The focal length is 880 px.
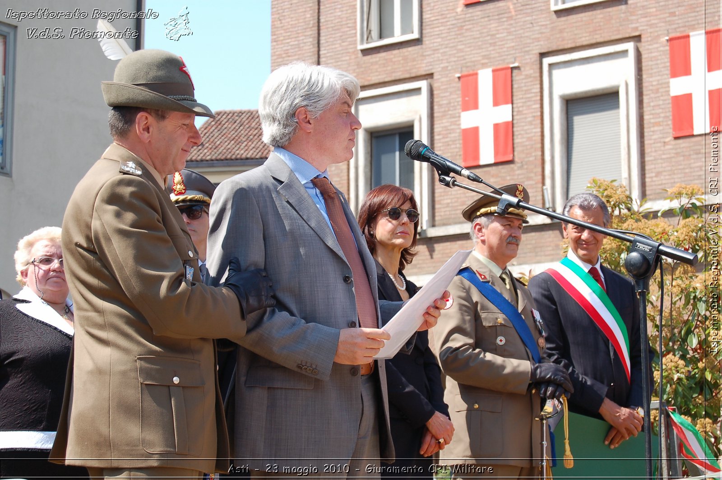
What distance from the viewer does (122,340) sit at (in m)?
2.94

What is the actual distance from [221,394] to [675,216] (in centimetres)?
1269

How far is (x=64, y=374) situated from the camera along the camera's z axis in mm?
4352

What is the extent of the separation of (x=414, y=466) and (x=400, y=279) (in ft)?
4.13

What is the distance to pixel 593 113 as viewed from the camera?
1723cm

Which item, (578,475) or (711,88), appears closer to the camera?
(578,475)

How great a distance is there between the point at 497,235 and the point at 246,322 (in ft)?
9.91

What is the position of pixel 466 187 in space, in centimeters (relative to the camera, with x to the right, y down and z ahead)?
(56, -28, 467)

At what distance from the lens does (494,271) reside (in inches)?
229

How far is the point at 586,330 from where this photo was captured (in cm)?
611

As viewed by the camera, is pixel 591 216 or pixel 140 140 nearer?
pixel 140 140

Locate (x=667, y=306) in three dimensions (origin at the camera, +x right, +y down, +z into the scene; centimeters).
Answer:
(335, 73, 966)

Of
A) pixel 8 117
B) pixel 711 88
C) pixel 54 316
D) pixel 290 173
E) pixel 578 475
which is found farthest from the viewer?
pixel 711 88

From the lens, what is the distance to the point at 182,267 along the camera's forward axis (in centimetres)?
306

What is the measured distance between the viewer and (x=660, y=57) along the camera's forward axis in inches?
643

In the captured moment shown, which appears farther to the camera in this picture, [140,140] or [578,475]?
[578,475]

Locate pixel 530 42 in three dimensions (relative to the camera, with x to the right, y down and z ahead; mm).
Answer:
(3447, -4015, 17922)

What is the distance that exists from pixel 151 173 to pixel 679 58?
48.1 feet

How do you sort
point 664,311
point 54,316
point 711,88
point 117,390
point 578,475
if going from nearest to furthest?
point 117,390
point 54,316
point 578,475
point 664,311
point 711,88

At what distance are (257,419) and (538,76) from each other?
50.3ft

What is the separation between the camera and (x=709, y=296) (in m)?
8.81

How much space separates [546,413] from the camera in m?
5.39

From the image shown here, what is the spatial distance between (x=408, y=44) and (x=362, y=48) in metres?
1.10
